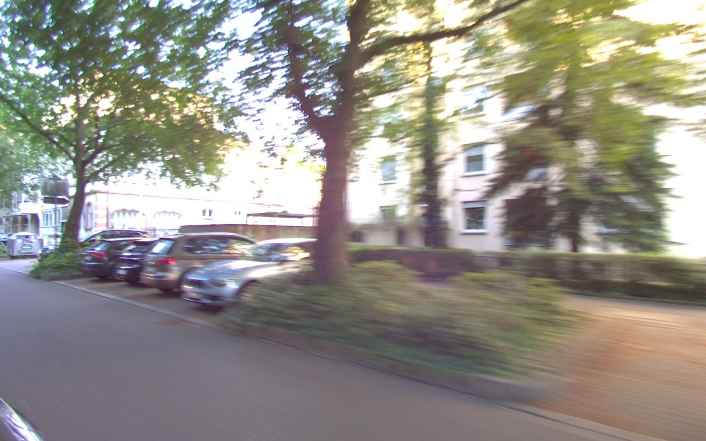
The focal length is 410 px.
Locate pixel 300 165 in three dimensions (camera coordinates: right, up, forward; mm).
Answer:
(-1678, 1711, 13167)

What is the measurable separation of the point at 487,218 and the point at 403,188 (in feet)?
23.2

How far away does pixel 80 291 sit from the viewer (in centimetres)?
1169

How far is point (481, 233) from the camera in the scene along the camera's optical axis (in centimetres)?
1978

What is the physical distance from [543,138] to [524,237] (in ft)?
9.81

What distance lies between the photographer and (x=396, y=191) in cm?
1450

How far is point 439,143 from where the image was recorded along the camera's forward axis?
1411 centimetres

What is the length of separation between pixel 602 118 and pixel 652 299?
4.13m

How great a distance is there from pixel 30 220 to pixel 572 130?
171 ft

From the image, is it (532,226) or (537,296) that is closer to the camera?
(537,296)

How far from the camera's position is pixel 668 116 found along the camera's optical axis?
1275 cm

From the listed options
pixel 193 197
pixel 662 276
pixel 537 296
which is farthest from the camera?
pixel 193 197

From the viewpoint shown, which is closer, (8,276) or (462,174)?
(8,276)

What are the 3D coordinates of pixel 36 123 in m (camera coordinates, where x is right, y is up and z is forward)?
(-12.33, 3.66, 16.02)

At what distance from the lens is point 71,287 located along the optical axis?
12580mm

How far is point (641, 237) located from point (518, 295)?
254 inches

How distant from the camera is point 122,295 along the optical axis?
10.8 m

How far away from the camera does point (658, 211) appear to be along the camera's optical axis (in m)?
13.2

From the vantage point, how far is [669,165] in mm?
11127

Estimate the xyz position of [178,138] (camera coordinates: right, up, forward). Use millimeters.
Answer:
(-4812, 2201, 11370)

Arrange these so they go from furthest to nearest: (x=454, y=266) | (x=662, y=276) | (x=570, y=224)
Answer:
(x=570, y=224) > (x=454, y=266) > (x=662, y=276)

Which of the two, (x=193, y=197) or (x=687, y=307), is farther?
(x=193, y=197)

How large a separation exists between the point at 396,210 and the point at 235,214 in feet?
94.5
